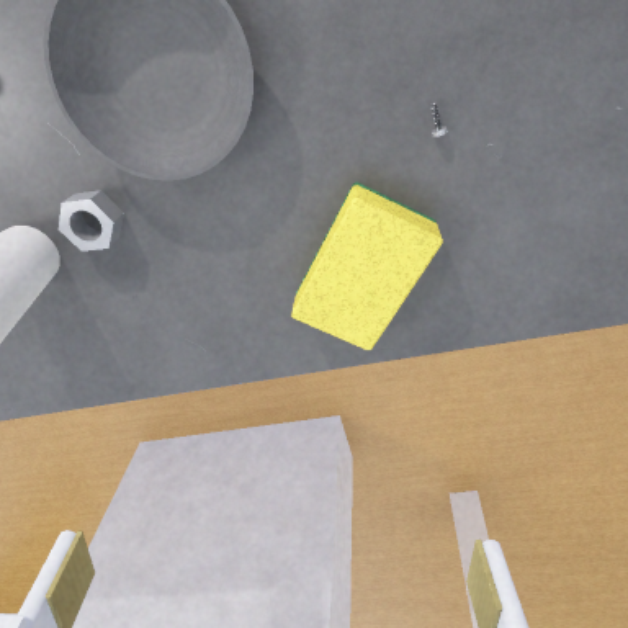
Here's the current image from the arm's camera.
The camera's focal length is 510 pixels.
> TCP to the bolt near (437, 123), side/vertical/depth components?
Right: 84 millimeters, up: 62 millimeters and forward: 271 millimeters
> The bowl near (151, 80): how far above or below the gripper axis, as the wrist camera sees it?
Up: 86 millimeters
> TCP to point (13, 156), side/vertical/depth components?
Left: 216 millimeters, up: 34 millimeters and forward: 297 millimeters
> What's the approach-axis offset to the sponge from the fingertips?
250 millimeters
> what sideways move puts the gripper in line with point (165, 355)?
Left: 128 millimeters
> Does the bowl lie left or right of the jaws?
Left
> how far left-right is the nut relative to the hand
Left: 172 millimeters
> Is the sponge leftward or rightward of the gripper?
Right
